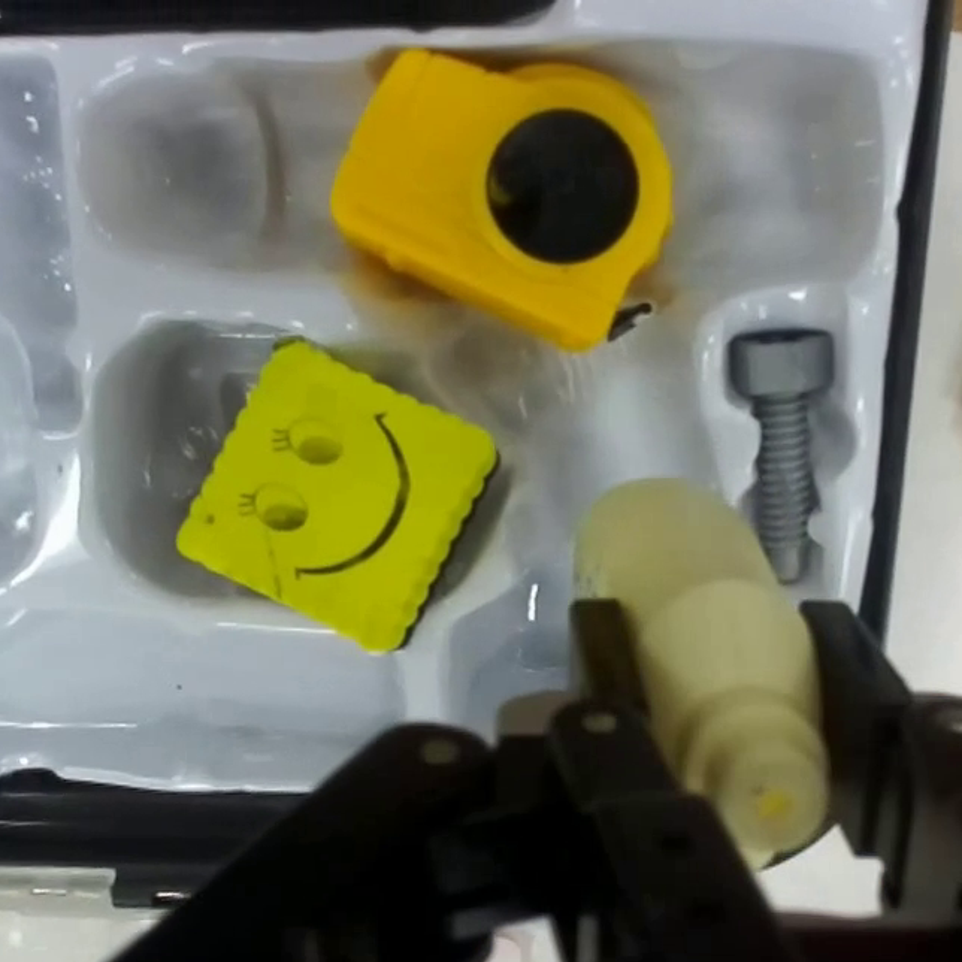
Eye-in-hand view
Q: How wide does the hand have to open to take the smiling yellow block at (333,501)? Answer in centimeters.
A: 5.0
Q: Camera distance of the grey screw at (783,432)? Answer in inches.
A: 8.7
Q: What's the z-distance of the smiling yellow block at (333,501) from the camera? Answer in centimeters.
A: 21.9
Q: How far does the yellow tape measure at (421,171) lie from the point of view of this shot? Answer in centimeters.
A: 21.3
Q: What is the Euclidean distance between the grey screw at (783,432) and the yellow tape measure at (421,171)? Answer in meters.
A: 0.088
